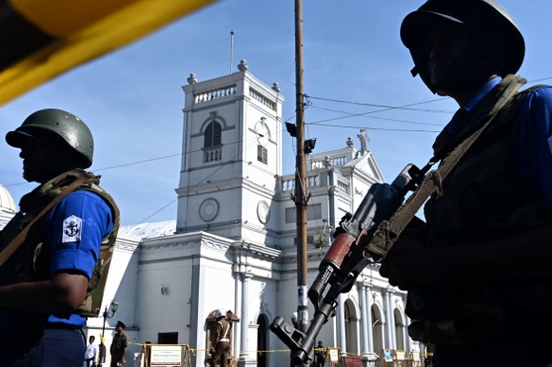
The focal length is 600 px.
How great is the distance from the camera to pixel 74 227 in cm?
271

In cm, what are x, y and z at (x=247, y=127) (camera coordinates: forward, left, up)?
(4025, 183, 374)

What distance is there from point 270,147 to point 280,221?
525 cm

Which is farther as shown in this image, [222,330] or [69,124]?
[222,330]

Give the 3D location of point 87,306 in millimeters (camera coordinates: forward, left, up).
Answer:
(2893, 857, -557)

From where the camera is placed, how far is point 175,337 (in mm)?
31700

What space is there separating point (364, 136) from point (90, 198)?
51.2 metres

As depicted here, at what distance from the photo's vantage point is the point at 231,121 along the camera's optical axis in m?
40.4

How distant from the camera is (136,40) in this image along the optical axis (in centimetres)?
93

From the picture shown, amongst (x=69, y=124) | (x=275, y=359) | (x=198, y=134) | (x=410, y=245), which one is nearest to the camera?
(x=410, y=245)

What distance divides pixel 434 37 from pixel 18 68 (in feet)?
5.55

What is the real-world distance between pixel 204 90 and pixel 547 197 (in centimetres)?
4179

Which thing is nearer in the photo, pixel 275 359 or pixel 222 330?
pixel 222 330

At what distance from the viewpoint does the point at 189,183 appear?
41.7 metres

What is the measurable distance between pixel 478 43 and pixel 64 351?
6.97 feet

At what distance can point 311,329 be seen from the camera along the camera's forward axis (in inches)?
86.8

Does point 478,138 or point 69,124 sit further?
point 69,124

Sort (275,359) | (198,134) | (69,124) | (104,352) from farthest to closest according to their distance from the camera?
(198,134)
(275,359)
(104,352)
(69,124)

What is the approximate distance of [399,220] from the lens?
2.01 m

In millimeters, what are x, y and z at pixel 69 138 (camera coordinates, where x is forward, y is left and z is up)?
(3211, 1064, 240)

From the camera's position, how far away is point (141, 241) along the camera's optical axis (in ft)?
110

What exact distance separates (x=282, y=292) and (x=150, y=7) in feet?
126

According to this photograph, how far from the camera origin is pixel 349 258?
2223 millimetres
